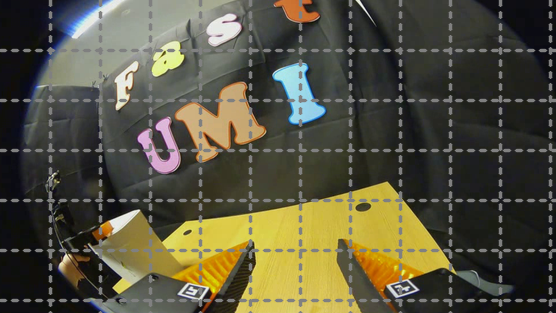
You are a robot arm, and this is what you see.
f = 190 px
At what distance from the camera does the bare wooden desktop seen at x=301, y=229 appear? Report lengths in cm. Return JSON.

{"value_cm": 61}

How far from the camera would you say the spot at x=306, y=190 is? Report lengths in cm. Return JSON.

{"value_cm": 88}

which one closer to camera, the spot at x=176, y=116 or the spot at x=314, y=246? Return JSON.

{"value": "spot at x=314, y=246"}

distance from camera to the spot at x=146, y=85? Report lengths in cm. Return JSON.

{"value_cm": 87}

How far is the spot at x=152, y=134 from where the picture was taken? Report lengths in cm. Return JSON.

{"value_cm": 91}

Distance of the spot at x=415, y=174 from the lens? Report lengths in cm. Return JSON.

{"value_cm": 81}

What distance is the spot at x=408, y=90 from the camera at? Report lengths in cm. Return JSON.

{"value_cm": 73}

